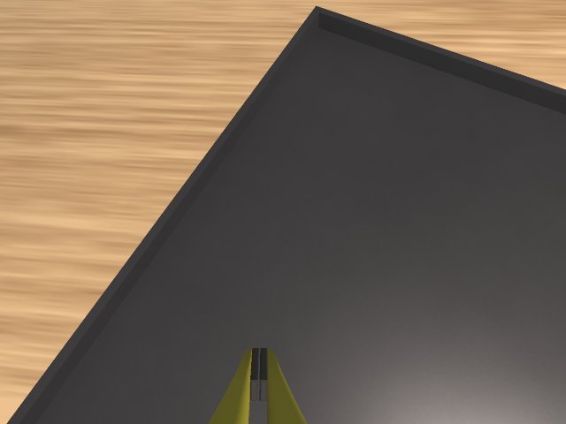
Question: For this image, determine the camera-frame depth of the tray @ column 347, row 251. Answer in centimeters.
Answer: 14.1 cm

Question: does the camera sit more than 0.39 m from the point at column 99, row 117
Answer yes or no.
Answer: No

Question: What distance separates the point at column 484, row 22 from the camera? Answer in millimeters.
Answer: 189 mm

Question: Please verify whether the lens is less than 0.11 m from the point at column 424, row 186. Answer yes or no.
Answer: No

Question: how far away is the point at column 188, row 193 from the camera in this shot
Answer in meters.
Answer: 0.146 m

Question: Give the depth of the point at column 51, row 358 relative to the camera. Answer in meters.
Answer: 0.134 m

